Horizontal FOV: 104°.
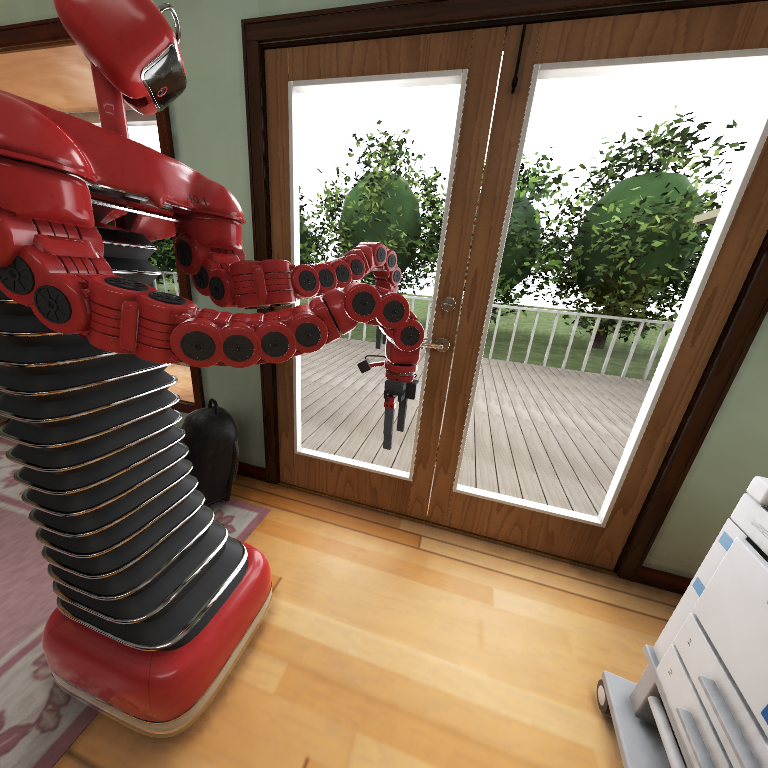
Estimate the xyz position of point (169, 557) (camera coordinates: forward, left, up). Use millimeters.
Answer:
(864, 616, -499)

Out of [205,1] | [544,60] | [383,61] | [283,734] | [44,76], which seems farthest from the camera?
[44,76]

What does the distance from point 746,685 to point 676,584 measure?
3.467 ft

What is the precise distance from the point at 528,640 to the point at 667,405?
101.3 cm

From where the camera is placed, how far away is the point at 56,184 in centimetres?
41.2

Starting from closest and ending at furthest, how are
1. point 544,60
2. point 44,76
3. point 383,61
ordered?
point 544,60 → point 383,61 → point 44,76

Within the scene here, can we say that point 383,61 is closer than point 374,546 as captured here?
Yes

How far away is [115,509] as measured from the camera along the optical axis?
0.767 metres

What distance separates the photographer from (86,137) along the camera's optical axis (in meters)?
0.469

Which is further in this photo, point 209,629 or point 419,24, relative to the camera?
point 419,24

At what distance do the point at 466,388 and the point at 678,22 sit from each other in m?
1.234

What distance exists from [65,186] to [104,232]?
0.279 m

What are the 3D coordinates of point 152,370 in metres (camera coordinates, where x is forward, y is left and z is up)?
(0.797, 0.614, 0.036)

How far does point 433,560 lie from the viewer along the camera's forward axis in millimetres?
1378

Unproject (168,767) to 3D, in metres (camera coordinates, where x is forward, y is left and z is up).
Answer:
(0.753, 0.540, -0.960)

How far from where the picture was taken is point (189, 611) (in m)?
0.839

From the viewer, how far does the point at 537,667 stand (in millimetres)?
1019

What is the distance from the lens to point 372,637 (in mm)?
1062

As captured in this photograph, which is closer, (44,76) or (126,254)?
(126,254)

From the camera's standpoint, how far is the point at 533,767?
80.4 centimetres

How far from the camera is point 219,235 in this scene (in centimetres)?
69.9

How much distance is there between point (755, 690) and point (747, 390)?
969 mm

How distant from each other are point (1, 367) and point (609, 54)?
1760 mm
